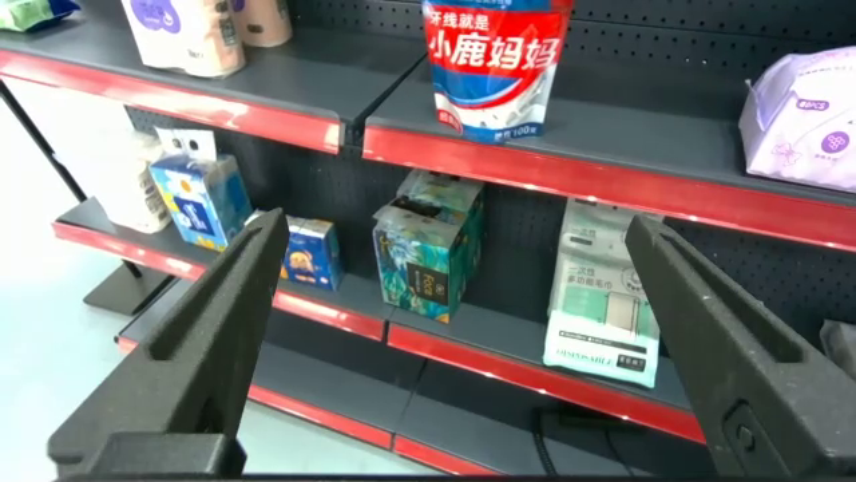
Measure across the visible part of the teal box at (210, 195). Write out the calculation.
Real size ≈ 14.6 cm
Opposite edges: (171, 214), (240, 182)
Size in pixels = √((240 - 171)² + (214 - 182)²) = 76 px
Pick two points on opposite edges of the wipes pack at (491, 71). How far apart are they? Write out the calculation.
Real size ≈ 12.7 cm
Opposite edges: (432, 71), (554, 71)
Size in pixels = 554 - 432 = 122 px
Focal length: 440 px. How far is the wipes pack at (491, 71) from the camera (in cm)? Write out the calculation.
Distance from the camera = focal length · real size / size in pixels = 440 · 12.7 / 122 = 45.8 cm
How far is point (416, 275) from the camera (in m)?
0.712
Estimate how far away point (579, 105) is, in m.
0.550
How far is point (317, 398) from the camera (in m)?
1.003
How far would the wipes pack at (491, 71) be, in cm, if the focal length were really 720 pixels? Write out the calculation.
Distance from the camera = focal length · real size / size in pixels = 720 · 12.7 / 122 = 75.0 cm
